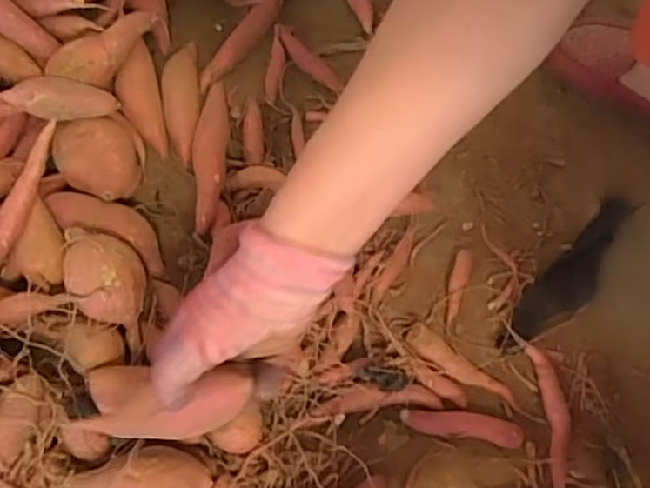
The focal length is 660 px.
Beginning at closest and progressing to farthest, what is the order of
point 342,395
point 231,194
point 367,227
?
point 367,227, point 342,395, point 231,194

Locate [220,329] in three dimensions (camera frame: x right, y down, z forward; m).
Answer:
(-0.057, 0.047, 0.359)

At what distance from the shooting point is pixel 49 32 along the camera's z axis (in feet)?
1.982

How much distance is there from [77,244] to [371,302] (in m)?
0.242

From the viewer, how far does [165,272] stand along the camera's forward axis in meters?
0.568

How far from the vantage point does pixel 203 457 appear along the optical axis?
49.3 centimetres

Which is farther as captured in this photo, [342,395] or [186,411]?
[342,395]

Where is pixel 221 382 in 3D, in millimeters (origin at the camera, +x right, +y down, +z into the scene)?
(-61, 81, 386)

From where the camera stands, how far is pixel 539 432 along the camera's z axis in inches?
20.23

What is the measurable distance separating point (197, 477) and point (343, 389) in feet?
0.410

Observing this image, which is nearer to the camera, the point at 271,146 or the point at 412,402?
the point at 412,402

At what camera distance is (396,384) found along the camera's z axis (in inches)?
19.88

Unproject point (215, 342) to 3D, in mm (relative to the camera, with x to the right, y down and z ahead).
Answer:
(-60, 54, 361)

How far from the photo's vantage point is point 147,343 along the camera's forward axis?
1.747 feet

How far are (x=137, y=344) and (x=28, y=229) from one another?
12.7cm

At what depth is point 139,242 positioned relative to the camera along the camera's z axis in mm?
546

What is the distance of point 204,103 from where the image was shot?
25.25 inches

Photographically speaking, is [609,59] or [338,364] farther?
[609,59]

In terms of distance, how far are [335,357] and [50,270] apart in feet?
0.793

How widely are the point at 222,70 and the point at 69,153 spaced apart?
0.174 meters

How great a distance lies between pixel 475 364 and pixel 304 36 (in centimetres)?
37.8

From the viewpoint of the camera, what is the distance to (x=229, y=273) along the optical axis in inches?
14.27

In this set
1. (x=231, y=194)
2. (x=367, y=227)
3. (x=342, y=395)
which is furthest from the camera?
(x=231, y=194)
